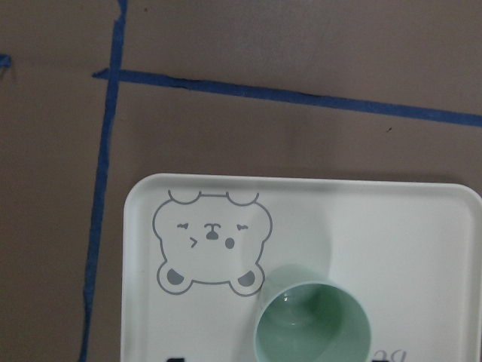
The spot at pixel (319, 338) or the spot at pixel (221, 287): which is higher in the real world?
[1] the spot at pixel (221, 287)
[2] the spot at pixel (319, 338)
[2]
